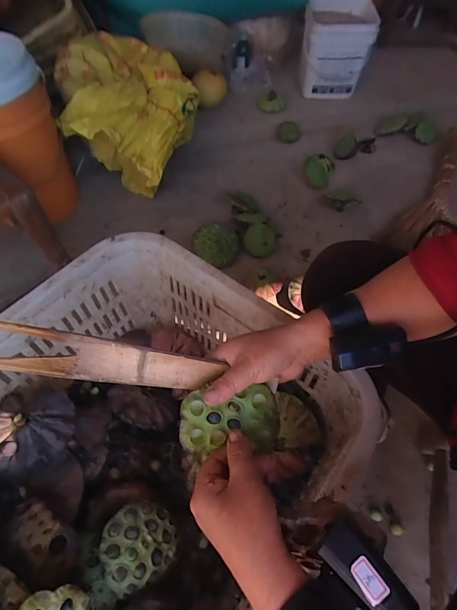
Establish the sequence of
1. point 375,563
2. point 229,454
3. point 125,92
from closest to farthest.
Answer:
point 375,563, point 229,454, point 125,92

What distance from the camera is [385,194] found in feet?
3.850

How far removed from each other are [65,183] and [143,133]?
26.5 centimetres

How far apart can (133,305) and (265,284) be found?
14.69 inches

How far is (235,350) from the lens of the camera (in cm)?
38.6

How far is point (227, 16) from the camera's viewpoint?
4.375 feet

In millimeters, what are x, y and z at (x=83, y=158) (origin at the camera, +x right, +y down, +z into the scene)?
(-488, -493, 1214)

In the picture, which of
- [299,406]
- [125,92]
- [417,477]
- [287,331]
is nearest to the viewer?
[287,331]

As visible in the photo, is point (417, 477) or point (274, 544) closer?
point (274, 544)

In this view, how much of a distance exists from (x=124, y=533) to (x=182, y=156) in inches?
46.27

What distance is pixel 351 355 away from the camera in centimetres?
32.7

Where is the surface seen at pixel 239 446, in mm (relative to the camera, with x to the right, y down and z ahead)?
(10, 130, 331)

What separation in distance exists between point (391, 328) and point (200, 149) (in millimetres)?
1124

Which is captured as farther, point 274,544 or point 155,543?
point 155,543

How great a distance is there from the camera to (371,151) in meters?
1.282

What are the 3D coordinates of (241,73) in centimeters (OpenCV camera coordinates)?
(5.1, -86.9, 135.4)

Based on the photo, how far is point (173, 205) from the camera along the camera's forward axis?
3.803ft

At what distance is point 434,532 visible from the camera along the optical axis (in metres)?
0.637

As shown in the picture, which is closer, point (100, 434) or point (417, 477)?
point (100, 434)

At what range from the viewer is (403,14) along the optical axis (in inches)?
66.42

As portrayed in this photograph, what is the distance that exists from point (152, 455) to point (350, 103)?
1427mm

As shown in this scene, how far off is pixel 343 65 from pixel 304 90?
0.265m

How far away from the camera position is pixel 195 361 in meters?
0.385
